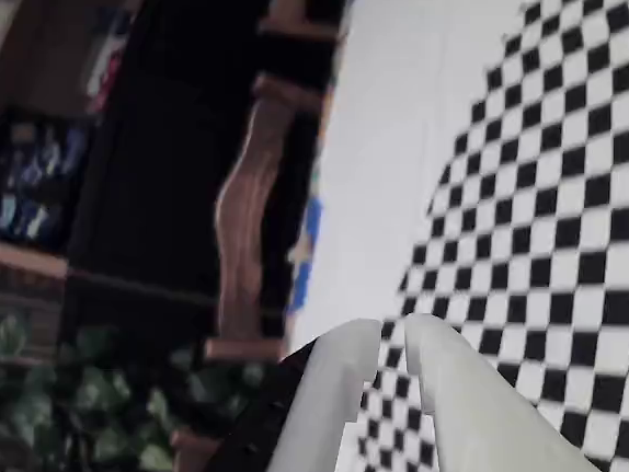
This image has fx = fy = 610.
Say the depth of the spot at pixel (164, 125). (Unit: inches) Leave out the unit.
54.6
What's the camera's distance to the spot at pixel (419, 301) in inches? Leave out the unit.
16.1
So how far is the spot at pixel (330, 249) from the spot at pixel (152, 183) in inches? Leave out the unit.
34.5
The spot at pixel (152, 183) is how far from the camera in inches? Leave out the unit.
53.6
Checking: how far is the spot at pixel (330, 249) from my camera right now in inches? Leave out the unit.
23.4
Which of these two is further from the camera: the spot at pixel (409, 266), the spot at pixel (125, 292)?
spot at pixel (125, 292)
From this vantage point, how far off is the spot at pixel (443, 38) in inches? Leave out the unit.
18.1
